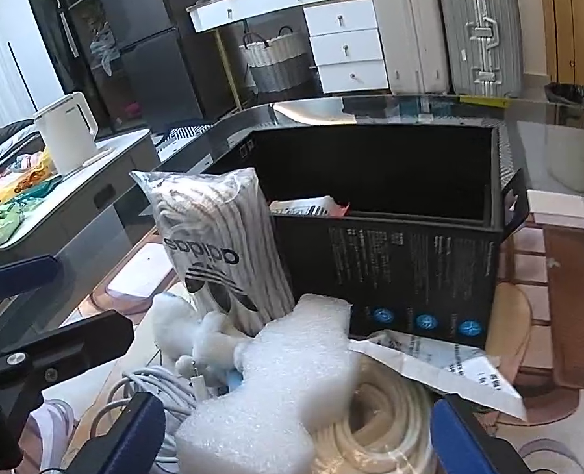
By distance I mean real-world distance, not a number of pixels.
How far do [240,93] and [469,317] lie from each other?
2.47 metres

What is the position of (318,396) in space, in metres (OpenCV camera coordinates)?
(0.009, 0.051, 0.122)

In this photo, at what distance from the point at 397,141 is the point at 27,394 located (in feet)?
0.79

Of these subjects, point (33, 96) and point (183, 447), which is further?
point (33, 96)

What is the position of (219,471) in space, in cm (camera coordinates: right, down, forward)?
(-2.0, 6.4, 9.5)

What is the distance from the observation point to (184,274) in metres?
0.20

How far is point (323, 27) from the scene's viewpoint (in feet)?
5.85

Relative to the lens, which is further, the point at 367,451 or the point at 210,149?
the point at 210,149

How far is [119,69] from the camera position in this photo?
2419mm

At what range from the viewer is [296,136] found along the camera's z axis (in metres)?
0.28

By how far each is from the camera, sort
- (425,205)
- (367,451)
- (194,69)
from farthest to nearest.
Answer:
(194,69) → (425,205) → (367,451)

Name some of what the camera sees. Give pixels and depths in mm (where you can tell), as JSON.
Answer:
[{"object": "paper slip", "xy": [447, 366]}, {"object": "black box", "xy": [395, 243], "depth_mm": 155}, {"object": "bagged cream cord coil", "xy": [376, 450]}, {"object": "small white plush", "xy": [188, 327], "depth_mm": 202}, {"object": "white foam block", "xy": [272, 405], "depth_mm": 113}]

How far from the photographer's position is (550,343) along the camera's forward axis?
0.17 metres

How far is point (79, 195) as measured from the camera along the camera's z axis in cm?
93.5

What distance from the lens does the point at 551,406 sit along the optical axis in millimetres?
142

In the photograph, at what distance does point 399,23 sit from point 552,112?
4.645 feet

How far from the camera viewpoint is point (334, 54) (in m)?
1.85

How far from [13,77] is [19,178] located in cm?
251.5
